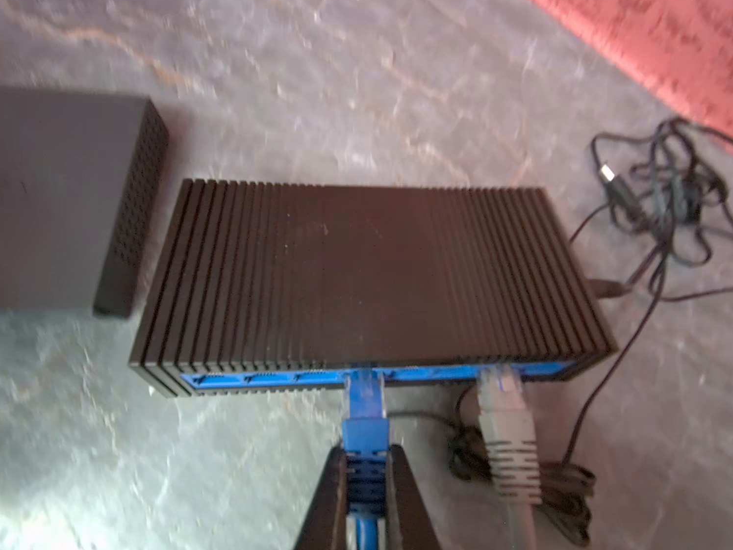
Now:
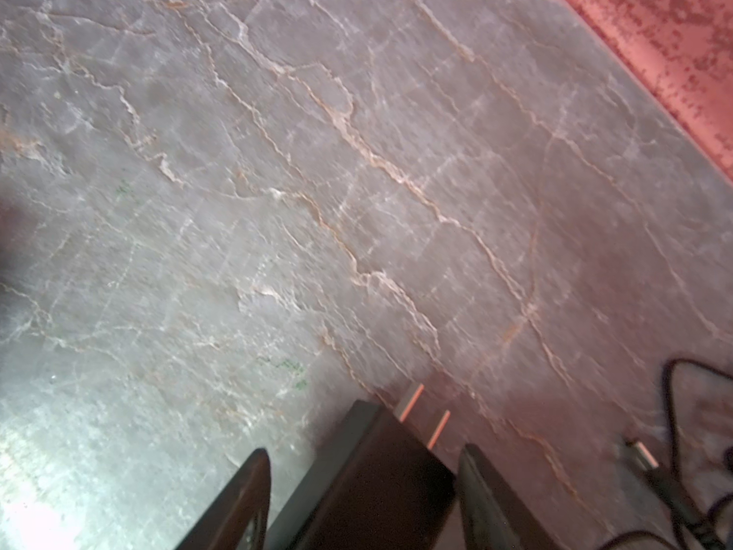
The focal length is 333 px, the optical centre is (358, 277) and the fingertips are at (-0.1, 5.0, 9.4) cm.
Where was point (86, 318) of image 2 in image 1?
[243, 174]
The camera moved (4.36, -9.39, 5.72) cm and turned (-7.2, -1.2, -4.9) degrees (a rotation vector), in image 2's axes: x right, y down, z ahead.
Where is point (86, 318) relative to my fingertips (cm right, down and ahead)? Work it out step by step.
Same point in image 1: (243, 174)
Lens distortion: small
Corrected for the turn = (243, 174) rotated by (7.2, 1.2, 4.9) degrees = (257, 117)
Shift in y = 117 - 318 = -201 px
Pixels from centre = 117 - 277 = -160 px
Depth = (focal length * move down - pixels from centre * move ahead) / shift = (333 * (-9.39) - (-160) * 5.72) / (-201) = (-3126.87 - (-915.2)) / (-201) = -2211.67 / (-201) = 11.0 cm
Right of the camera = (x - centre x) * depth / focal length = (86 - 358) * 11.0 / 333 = -9.0 cm
Down from the camera = (y - centre y) * depth / focal length = (318 - 277) * 11.0 / 333 = 1.4 cm
From the fingertips = (right, down, depth) - fingertips = (-9.0, 1.4, 11.0) - (-0.1, 5.0, 9.4) = (-8.9, -3.6, 1.6) cm
Would the fingertips close on that exact spot? no
